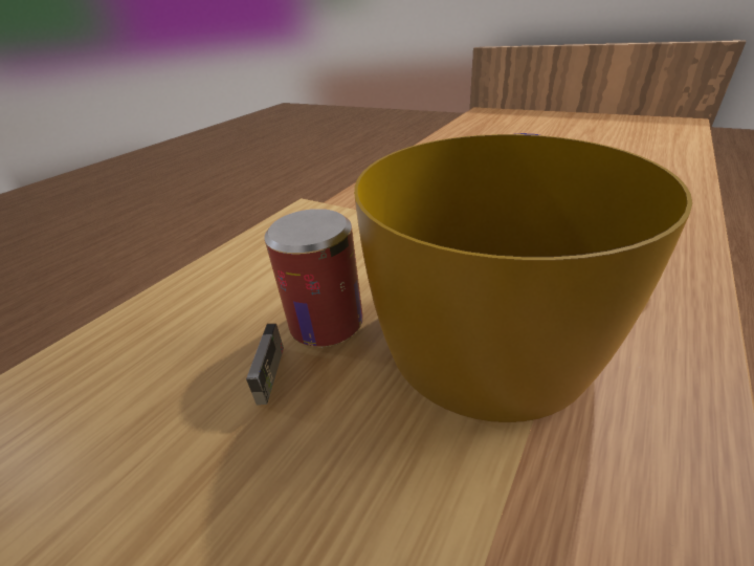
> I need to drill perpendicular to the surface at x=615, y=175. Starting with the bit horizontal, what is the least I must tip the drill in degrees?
Approx. 1 deg.
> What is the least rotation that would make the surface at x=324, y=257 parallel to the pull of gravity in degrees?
Approx. 0 deg.
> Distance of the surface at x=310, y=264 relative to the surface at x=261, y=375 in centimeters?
Approx. 9.5 cm.
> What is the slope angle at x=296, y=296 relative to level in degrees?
Approx. 90 deg.
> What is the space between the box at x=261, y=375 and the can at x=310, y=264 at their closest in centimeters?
Approx. 1.2 cm.
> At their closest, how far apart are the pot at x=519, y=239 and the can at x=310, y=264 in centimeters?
Approx. 1.4 cm.
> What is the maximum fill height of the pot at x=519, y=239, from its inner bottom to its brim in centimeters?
Approx. 14.7 cm.
